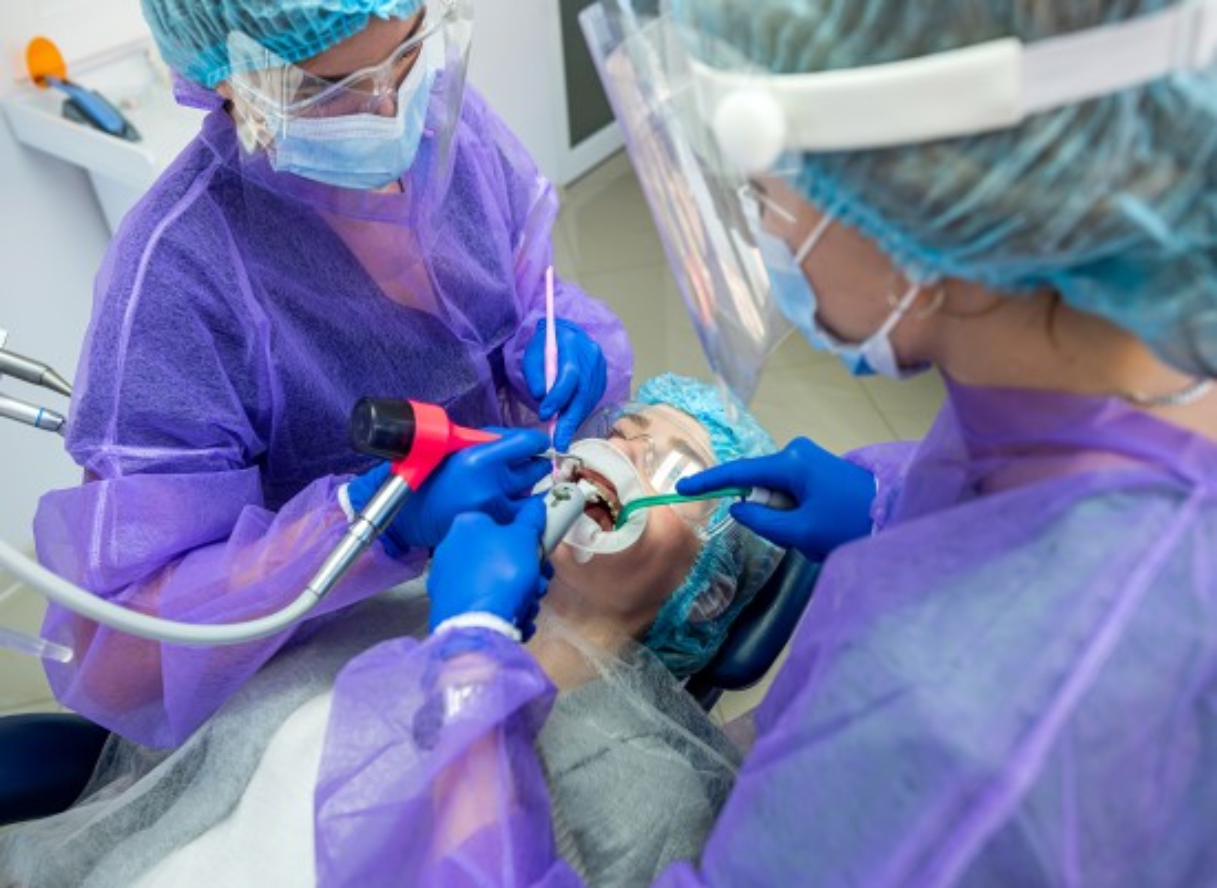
Of the dental instrument @ (549, 348) and the surgical face mask @ (361, 136), which is a longer way from the camera? Reply in plain English.
Of the dental instrument @ (549, 348) and the surgical face mask @ (361, 136), the one with the larger depth is the dental instrument.

Depth estimate for the hair net @ (724, 550), please. Reply in plain English.
From the viewpoint of this photo, the hair net @ (724, 550) is 4.4 ft away.

What's the distance between the dental probe @ (709, 494) and the dental instrument @ (549, 348)? Reply in plain English.
Taking depth into account, the dental probe @ (709, 494) and the dental instrument @ (549, 348) are 0.7 ft apart.

How far into the scene is the latex glove @ (461, 488), counting from the camera? Reply in plain English.
The latex glove @ (461, 488) appears at a camera distance of 3.7 ft.

